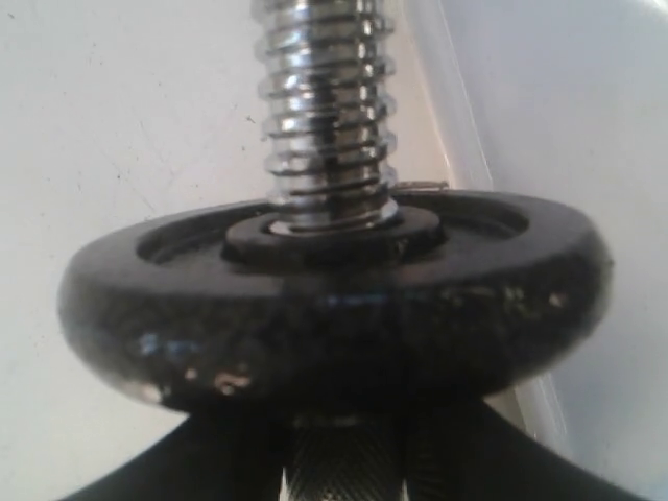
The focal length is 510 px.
Input: Tell me how far into the scene point (529, 120) sits, measured from the camera. [meters] No need to be exact.
Output: about 0.21m
Input: Tell me how far into the scene point (453, 440) sits, measured from the camera. [meters] No need to be exact.
Output: about 0.07m
Input: Tell me how far into the scene point (23, 195) sits, measured from the camera. [meters] No need to be exact.
Output: about 0.18m
Input: Tell me how far into the scene point (432, 55) sits, measured from the camera. [meters] No need to be exact.
Output: about 0.20m
